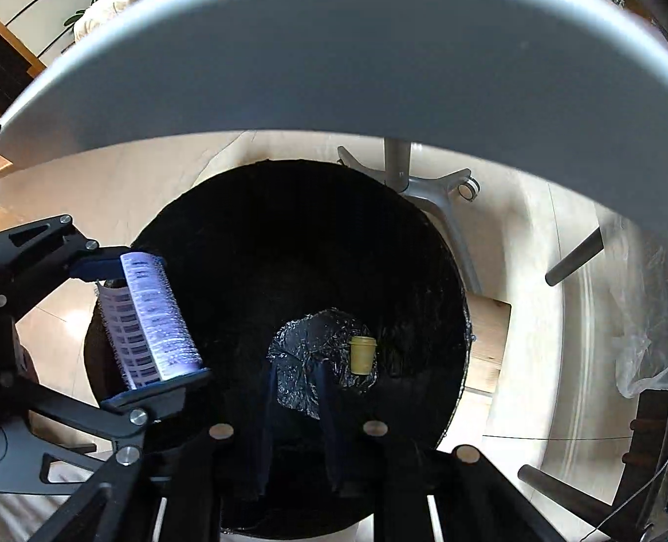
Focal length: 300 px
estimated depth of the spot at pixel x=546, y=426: 0.636 m
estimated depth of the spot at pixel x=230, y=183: 0.186 m
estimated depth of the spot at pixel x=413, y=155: 0.951 m
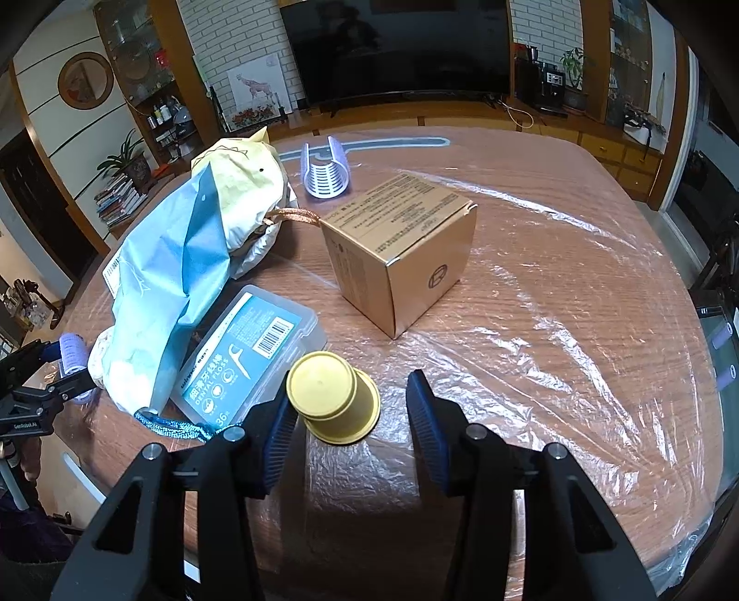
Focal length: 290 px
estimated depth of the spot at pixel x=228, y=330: 0.138 m
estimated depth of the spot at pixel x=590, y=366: 0.114 m
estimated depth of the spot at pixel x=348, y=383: 0.097 m
